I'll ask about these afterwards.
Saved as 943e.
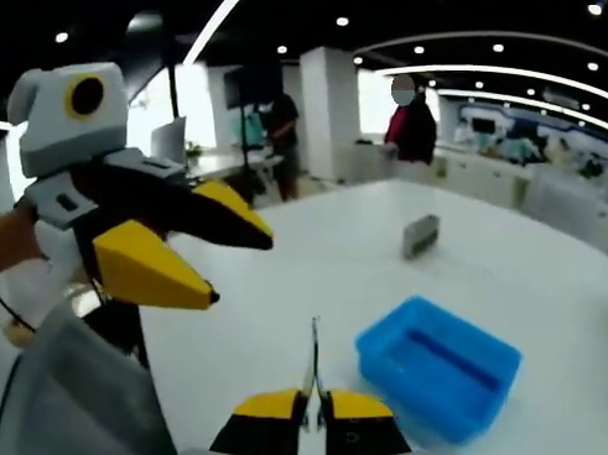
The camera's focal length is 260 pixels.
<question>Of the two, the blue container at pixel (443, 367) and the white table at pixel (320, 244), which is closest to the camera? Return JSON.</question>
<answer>{"estimate": "blue container"}</answer>
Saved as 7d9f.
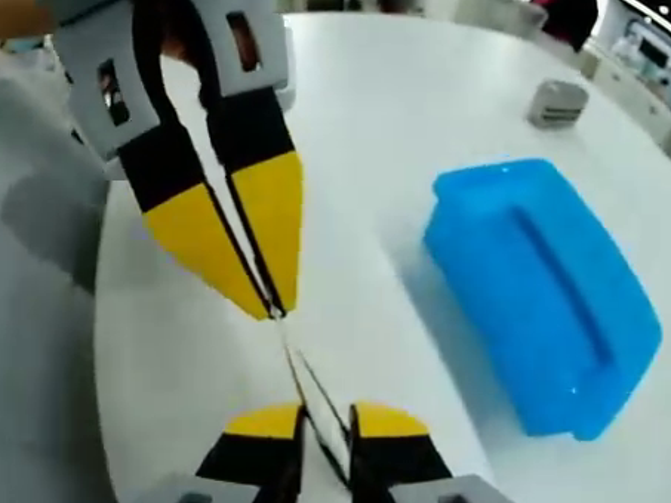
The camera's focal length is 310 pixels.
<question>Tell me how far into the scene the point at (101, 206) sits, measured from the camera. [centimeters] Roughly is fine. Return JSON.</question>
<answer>{"estimate_cm": 22}</answer>
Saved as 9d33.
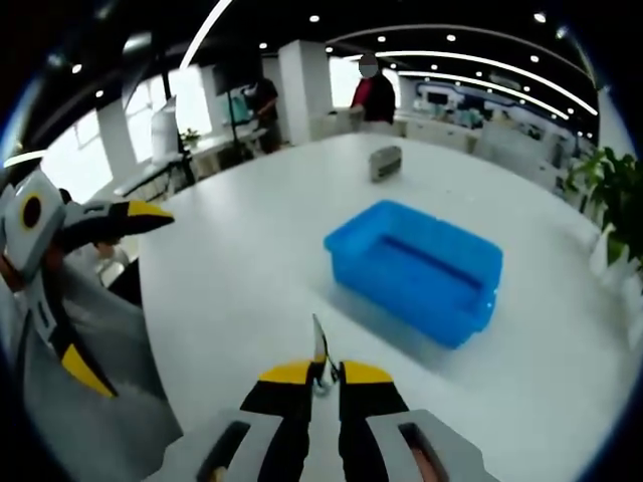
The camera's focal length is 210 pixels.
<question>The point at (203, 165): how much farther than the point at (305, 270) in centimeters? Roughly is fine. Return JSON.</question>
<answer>{"estimate_cm": 202}</answer>
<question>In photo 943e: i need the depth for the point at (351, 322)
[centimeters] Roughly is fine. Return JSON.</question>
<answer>{"estimate_cm": 36}</answer>
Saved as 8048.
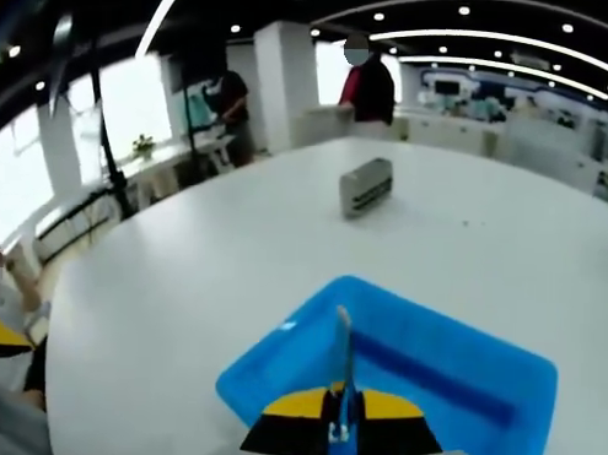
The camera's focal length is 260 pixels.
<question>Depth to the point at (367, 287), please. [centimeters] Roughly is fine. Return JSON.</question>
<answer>{"estimate_cm": 17}</answer>
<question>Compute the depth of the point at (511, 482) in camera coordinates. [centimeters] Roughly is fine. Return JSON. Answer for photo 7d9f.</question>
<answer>{"estimate_cm": 12}</answer>
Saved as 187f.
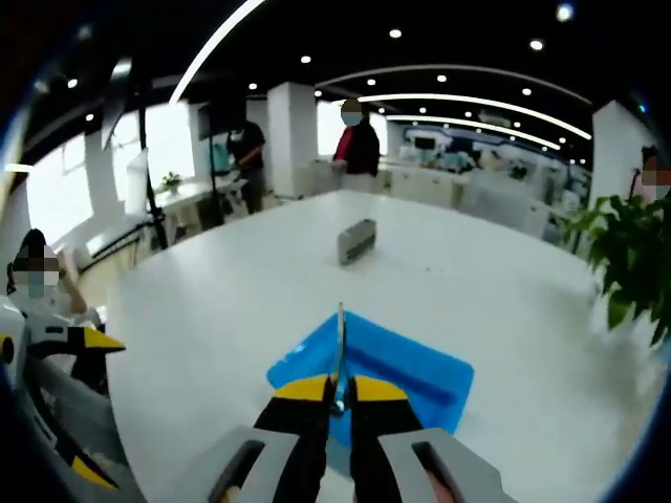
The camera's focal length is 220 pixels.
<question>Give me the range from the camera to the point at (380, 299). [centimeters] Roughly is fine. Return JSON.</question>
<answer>{"estimate_cm": 36}</answer>
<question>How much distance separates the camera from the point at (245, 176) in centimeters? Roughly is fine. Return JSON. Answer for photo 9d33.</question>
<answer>{"estimate_cm": 58}</answer>
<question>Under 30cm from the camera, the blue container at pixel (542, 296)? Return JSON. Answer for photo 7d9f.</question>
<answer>{"estimate": true}</answer>
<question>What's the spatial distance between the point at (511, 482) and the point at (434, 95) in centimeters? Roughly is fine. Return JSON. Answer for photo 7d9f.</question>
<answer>{"estimate_cm": 40}</answer>
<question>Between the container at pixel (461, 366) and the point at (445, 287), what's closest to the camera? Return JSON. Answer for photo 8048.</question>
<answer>{"estimate": "container at pixel (461, 366)"}</answer>
